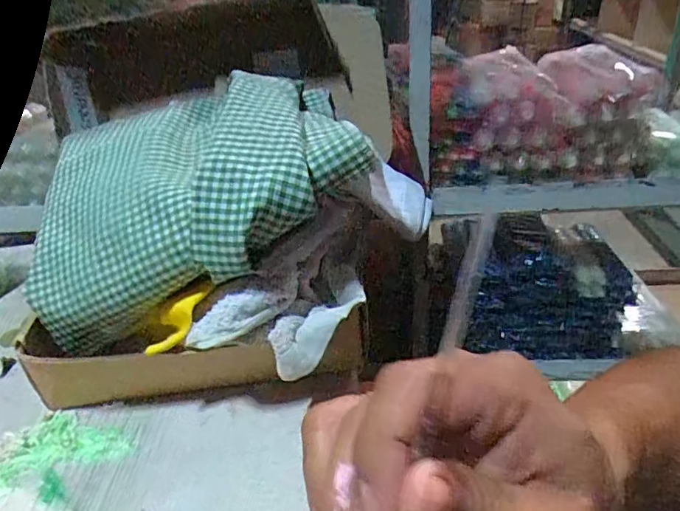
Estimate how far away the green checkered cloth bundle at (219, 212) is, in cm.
43.7
